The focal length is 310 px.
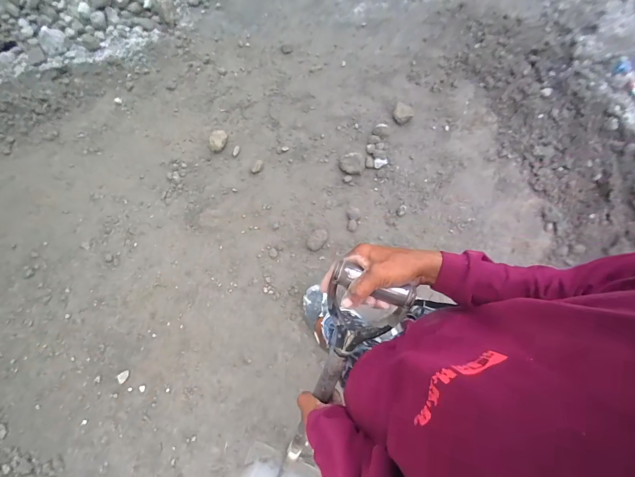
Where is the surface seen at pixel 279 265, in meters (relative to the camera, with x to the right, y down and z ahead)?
(-0.176, 0.124, 1.420)

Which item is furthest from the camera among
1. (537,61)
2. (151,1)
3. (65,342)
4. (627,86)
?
(151,1)

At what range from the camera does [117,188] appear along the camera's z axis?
1.635m

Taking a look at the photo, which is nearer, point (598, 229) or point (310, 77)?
point (598, 229)

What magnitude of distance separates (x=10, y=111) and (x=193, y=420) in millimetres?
1940

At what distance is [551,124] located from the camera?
1590mm

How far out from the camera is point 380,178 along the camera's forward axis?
1.561 meters

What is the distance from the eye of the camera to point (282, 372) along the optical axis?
1320 mm

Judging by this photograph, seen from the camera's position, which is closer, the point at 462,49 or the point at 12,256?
the point at 12,256

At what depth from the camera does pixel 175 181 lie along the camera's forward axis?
1618 millimetres

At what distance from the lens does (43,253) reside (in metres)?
1.533

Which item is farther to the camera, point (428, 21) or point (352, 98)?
point (428, 21)

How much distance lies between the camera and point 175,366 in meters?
1.325

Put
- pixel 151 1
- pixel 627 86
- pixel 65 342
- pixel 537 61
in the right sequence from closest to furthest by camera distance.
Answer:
pixel 65 342, pixel 627 86, pixel 537 61, pixel 151 1

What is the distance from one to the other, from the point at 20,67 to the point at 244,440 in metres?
2.306

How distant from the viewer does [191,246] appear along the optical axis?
1471 millimetres

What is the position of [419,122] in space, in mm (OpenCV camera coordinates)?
(561, -637, 1685)

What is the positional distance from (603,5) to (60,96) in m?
3.316

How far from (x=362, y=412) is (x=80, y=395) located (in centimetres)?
142.0

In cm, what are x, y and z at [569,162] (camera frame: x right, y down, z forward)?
(125.7, -37.9, 153.0)

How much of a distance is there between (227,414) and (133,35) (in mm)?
2156

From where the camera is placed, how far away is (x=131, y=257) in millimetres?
1471

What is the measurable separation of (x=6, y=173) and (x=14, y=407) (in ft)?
3.920
